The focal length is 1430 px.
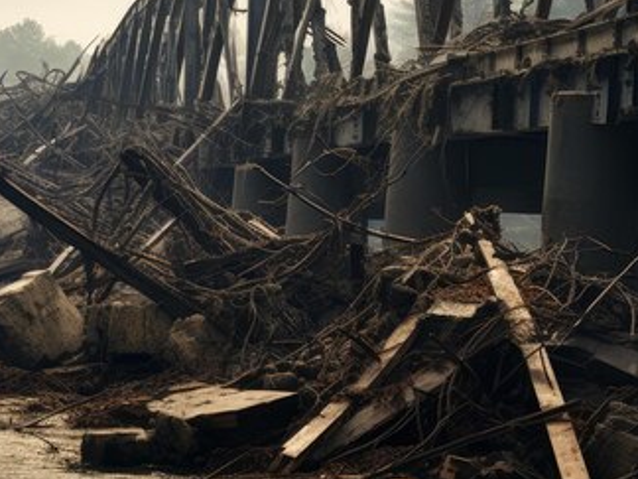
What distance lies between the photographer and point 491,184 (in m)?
19.3

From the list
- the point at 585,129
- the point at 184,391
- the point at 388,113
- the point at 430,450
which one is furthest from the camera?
the point at 388,113

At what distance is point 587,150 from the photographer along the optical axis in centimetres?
1475

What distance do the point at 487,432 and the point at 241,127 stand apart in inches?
575

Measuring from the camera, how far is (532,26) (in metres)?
16.5

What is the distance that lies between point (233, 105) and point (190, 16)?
827 centimetres

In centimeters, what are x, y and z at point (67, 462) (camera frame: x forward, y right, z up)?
(1101, -193, -171)

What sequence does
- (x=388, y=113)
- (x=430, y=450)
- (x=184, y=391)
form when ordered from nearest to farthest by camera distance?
(x=430, y=450) → (x=184, y=391) → (x=388, y=113)

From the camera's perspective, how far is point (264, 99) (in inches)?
950

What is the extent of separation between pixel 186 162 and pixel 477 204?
718 centimetres

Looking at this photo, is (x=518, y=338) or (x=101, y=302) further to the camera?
(x=101, y=302)

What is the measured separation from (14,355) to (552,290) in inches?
228

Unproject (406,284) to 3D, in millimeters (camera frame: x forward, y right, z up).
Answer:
(12443, 756, -390)

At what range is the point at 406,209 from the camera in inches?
723

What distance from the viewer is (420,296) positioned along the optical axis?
12.1m

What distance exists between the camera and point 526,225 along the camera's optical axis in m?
73.7

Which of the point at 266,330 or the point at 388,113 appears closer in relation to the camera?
the point at 266,330

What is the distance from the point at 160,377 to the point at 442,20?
7971mm

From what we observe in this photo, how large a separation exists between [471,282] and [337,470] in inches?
92.8

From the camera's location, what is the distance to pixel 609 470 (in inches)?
378

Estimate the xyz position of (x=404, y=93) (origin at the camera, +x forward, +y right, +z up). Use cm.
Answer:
(1838, 110, 187)

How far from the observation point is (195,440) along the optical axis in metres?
10.9

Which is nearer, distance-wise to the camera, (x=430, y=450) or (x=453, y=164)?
(x=430, y=450)
